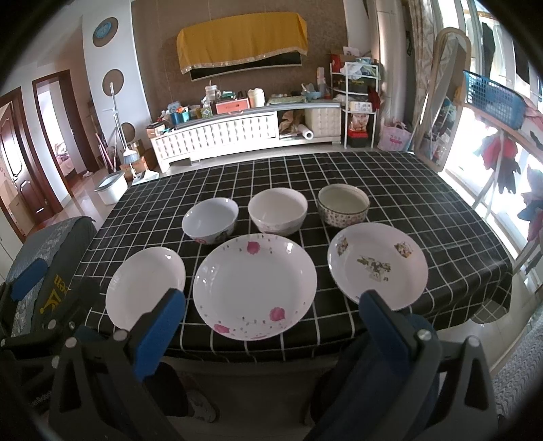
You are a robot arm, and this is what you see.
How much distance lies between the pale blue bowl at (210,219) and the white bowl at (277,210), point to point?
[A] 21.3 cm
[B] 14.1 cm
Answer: B
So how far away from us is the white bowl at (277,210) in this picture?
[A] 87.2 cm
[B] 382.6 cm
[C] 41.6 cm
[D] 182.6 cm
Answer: C
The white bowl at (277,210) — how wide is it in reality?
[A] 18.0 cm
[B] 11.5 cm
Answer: B
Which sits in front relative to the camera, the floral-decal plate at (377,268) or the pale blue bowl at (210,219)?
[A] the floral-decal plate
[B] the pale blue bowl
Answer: A
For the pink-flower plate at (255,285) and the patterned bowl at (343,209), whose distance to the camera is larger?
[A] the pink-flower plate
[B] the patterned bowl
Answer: B
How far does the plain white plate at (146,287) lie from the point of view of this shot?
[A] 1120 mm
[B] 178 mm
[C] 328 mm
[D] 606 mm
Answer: C
